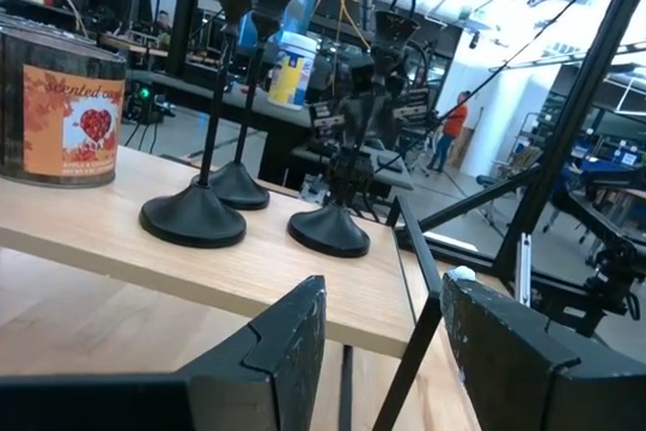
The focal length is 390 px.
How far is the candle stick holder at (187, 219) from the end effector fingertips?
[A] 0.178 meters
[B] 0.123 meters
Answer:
A
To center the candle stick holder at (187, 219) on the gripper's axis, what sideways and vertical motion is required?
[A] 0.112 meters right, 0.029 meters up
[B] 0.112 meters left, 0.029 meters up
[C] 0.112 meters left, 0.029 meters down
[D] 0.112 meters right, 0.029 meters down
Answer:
C
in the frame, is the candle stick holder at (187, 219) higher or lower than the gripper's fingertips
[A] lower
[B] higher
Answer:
B
